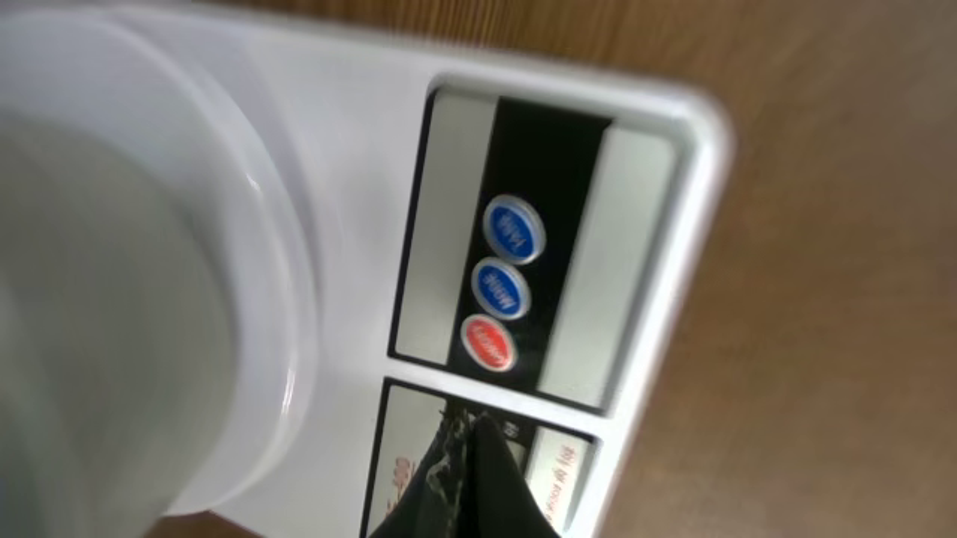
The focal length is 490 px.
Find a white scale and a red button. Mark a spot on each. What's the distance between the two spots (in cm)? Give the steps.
White scale: pixel (446, 199), depth: about 11.1 cm
Red button: pixel (486, 338), depth: about 11.9 cm
Offset in the image plane: about 3.4 cm
Depth offset = 11.9 - 11.1 = 0.8 cm
Total distance = sqrt(offset in the image plane^2 + depth offset^2) = sqrt(3.4^2 + 0.8^2) = 3.5 cm
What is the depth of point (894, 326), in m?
0.107
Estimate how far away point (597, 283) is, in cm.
10.9
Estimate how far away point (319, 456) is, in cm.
13.9
